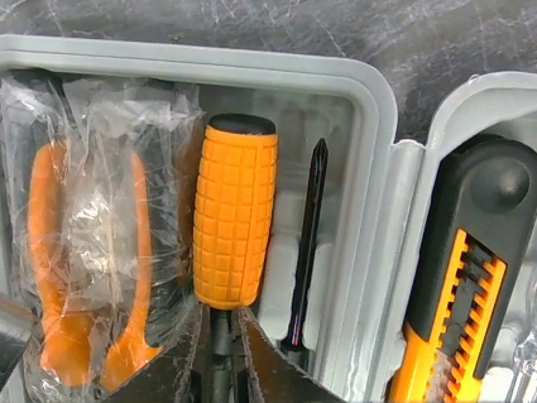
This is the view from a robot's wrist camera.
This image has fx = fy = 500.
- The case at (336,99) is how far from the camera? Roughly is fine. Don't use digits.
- Thirteen centimetres
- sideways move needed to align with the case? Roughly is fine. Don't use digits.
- Right three centimetres
